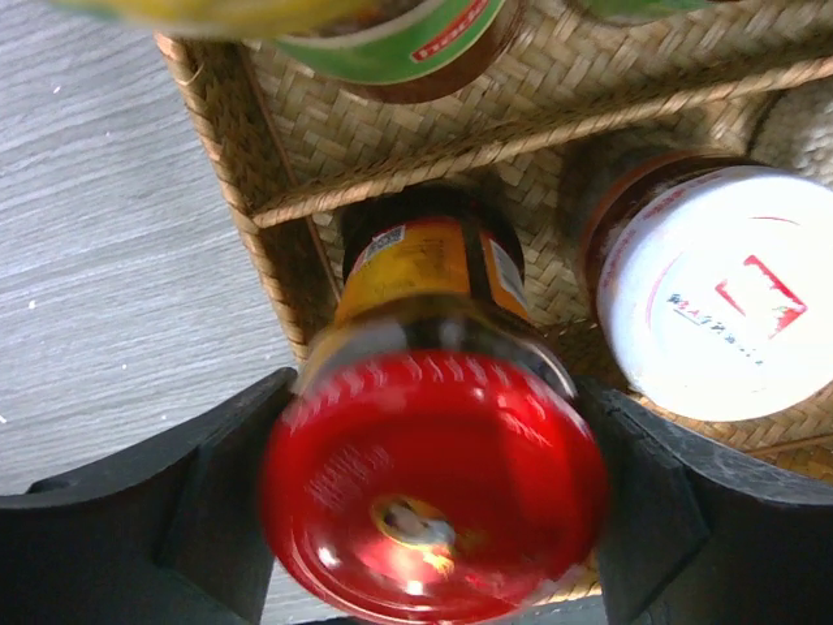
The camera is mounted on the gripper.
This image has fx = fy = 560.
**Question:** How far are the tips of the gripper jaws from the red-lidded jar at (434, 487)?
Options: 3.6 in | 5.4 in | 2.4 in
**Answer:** 2.4 in

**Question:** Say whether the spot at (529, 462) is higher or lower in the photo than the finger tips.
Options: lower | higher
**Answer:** lower

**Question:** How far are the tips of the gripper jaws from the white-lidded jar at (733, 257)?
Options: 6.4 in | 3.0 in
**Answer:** 3.0 in

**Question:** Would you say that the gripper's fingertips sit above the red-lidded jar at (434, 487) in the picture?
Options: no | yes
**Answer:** yes

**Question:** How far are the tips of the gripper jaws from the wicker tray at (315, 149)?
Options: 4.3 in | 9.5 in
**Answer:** 4.3 in

